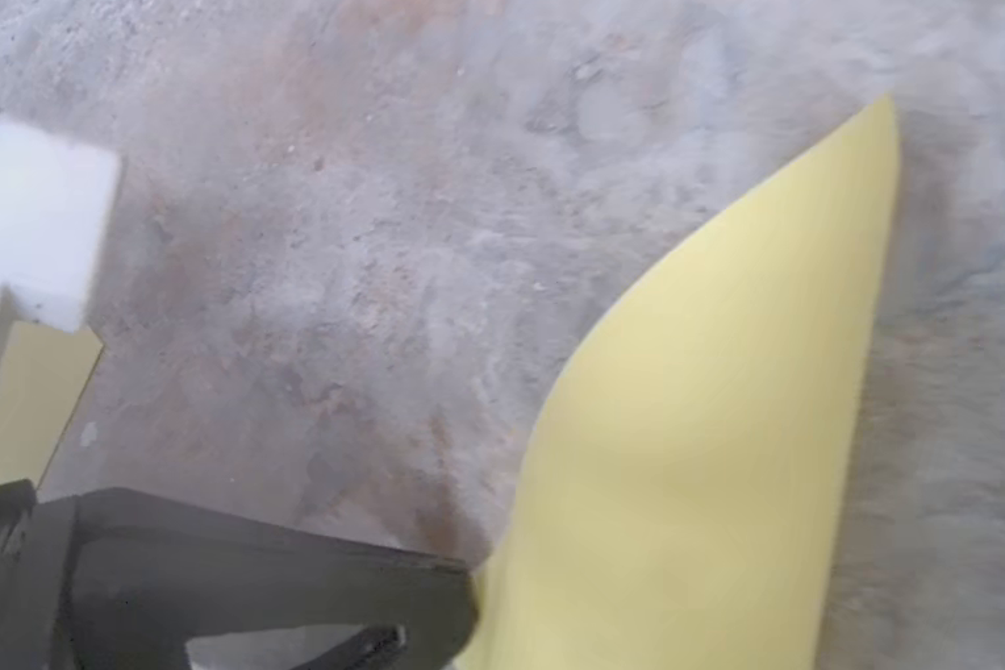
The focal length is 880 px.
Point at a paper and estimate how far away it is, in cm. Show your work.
Pixel: (692, 499)
Edge pixels: (496, 545), (826, 603)
Size in pixels = sqrt((826 - 496)**2 + (603 - 545)**2) = 335 px
Real size ~ 6.0 cm
Depth = focal length * real size / size in pixels = 880 * 6.0 / 335 = 15.8 cm
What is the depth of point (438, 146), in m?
0.217
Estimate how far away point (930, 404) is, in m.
0.149
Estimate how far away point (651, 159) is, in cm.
18.3
